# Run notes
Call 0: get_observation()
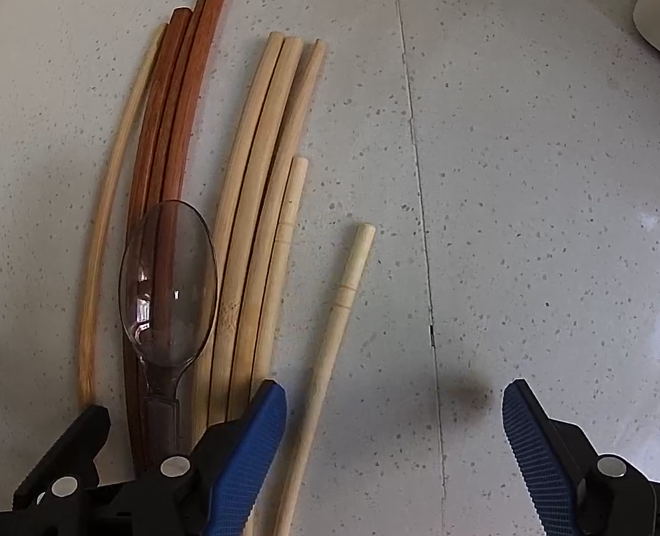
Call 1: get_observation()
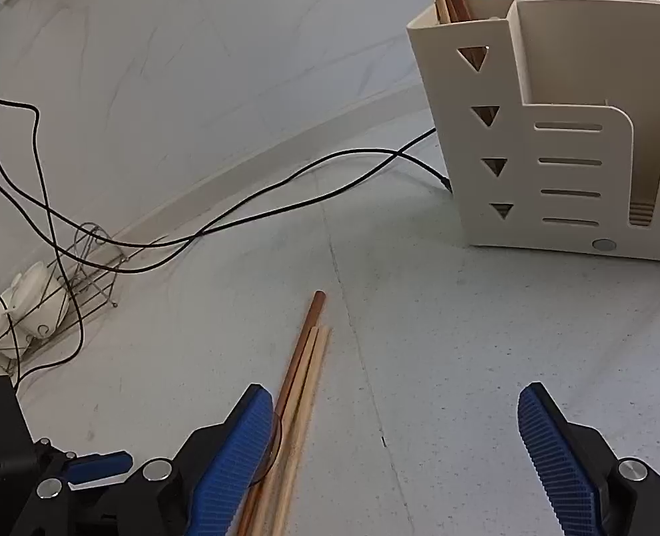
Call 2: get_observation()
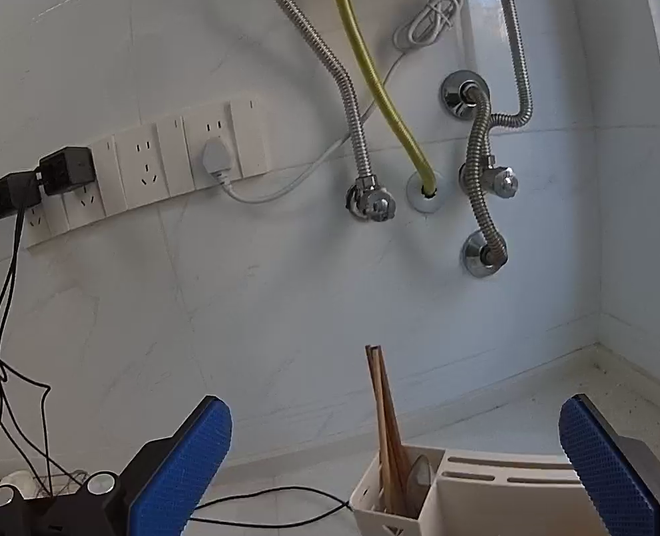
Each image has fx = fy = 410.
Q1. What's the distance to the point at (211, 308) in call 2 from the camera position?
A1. approx. 19.1 inches

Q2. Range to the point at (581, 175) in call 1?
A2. approx. 7.9 inches

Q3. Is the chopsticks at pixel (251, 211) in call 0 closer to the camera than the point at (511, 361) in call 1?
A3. yes

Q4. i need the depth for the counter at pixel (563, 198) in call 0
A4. approx. 5.0 inches

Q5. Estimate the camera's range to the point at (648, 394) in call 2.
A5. approx. 17.9 inches

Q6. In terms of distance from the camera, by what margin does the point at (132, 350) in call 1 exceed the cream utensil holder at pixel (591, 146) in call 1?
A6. approx. 8.6 inches

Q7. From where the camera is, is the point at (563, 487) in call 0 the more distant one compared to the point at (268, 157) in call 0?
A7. no

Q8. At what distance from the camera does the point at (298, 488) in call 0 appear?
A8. approx. 5.1 inches

